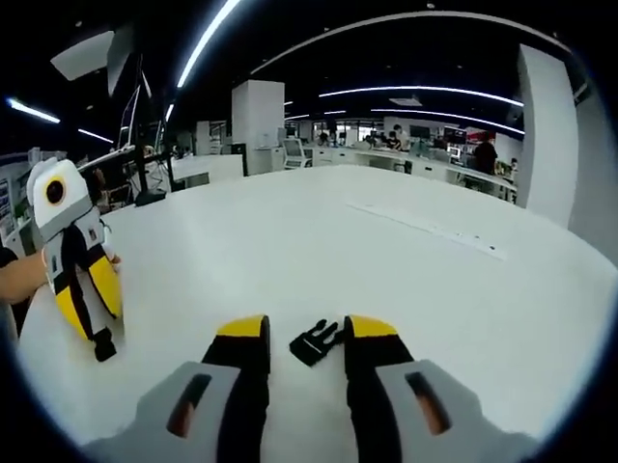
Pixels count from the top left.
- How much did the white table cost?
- Can't tell from a photo.
- what is distance of point (406,225) to the camera
Reply in plain English.
- The scene depth at point (406,225) is 29 centimetres.
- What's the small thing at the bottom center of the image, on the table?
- It's a black plastic buckle piece with prongs.
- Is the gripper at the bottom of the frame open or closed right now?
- Open.
- dist the white table @ (406,260) to point (205,127)? Reply in plain English.
- The white table @ (406,260) and point (205,127) are 622 centimetres apart.
